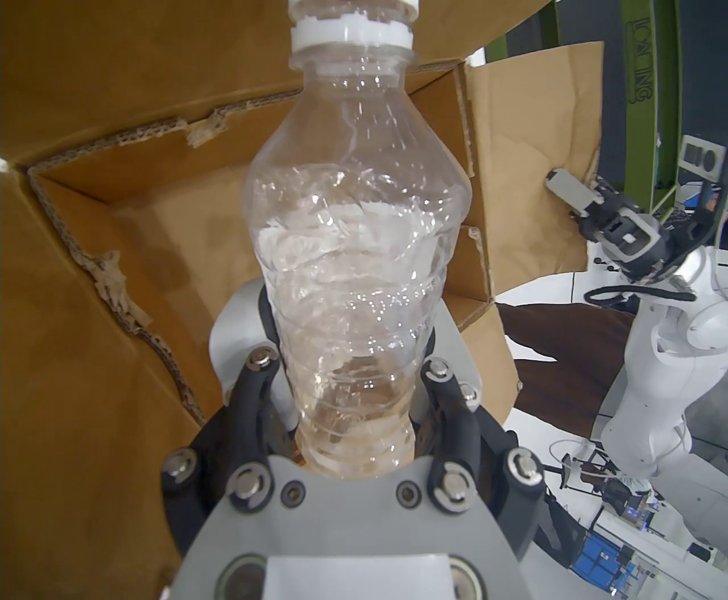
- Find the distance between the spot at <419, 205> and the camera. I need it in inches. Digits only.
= 2.7
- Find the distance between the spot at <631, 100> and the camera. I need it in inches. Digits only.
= 20.4
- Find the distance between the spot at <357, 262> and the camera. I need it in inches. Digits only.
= 2.9
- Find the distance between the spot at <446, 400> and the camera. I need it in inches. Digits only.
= 3.1
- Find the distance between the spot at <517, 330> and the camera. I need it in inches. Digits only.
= 36.0
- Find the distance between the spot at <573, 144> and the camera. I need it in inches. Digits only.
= 9.6
